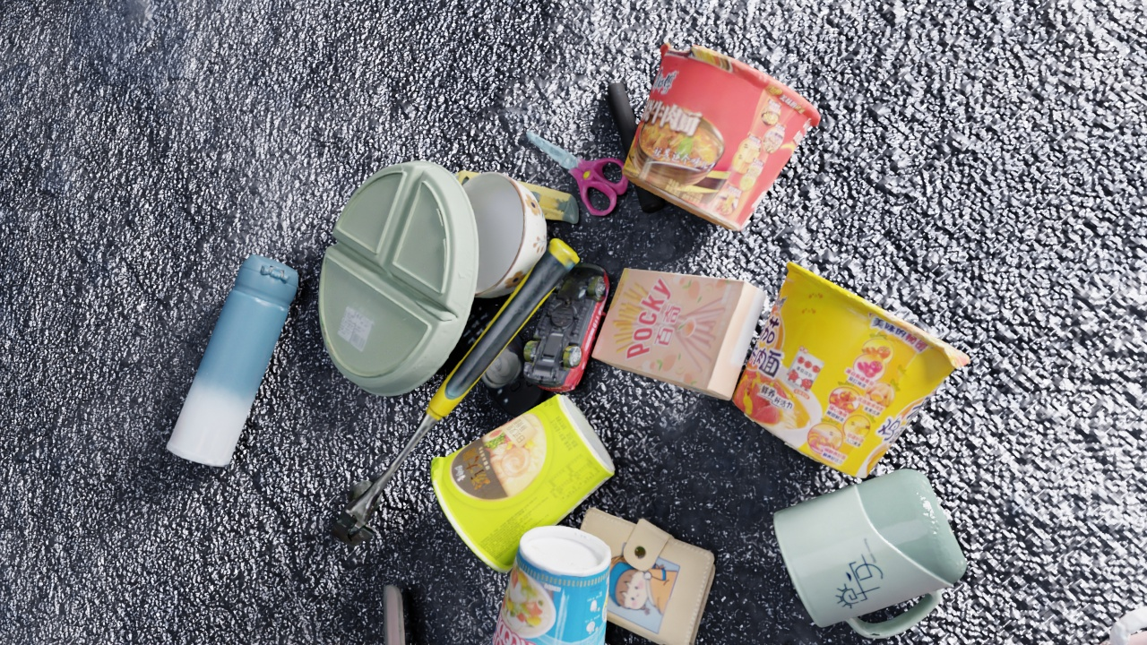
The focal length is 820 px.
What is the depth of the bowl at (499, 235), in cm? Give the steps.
Edge pixels: (490, 171), (505, 295)
True size across the line of sight ≈ 11.4 cm
Size in the image = sqrt((505 - 490)^2 + (295 - 171)^2) = 125 px
Depth = focal length * true size / size in the image = 820 * 11.4 / 125 = 74.8 cm
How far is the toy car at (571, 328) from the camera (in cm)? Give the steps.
Edge pixels: (592, 264), (543, 389)
True size across the line of sight ≈ 11.8 cm
Size in the image = sqrt((592 - 543)^2 + (389 - 264)^2) = 134 px
Depth = focal length * true size / size in the image = 820 * 11.8 / 134 = 72.2 cm
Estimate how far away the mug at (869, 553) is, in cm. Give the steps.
Edge pixels: (794, 587), (953, 531)
True size across the line of sight ≈ 11.7 cm
Size in the image = sqrt((953 - 794)^2 + (587 - 531)^2) = 169 px
Depth = focal length * true size / size in the image = 820 * 11.7 / 169 = 56.8 cm
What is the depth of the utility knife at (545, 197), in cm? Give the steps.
Edge pixels: (456, 179), (579, 211)
True size across the line of sight ≈ 12.3 cm
Size in the image = sqrt((579 - 456)^2 + (211 - 179)^2) = 127 px
Depth = focal length * true size / size in the image = 820 * 12.3 / 127 = 79.4 cm
